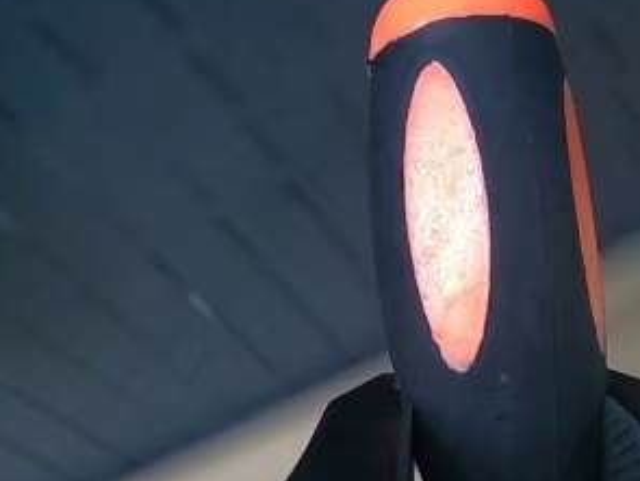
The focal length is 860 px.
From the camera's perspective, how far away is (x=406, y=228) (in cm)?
9.1

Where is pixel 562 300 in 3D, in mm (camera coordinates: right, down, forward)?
(25, 6, 84)

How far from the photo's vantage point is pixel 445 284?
8.7cm

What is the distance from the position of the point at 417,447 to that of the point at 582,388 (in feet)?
0.061

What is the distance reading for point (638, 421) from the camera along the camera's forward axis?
0.077m

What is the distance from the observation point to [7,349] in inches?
12.60

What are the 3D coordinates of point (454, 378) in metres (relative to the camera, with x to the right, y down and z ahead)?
(0.014, 0.014, 0.085)

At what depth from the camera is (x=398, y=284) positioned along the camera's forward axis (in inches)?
3.61

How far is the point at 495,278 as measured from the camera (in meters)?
0.085

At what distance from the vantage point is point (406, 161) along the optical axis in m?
0.092

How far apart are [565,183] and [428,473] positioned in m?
0.034

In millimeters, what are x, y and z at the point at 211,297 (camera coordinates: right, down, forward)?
(-38, 21, 313)

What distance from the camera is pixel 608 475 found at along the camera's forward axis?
8.3 centimetres

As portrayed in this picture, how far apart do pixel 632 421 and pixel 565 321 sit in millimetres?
12

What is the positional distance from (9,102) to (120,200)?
4.4cm

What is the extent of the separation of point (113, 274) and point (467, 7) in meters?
0.227

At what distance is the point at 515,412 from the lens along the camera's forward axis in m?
0.082

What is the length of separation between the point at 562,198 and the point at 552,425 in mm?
24
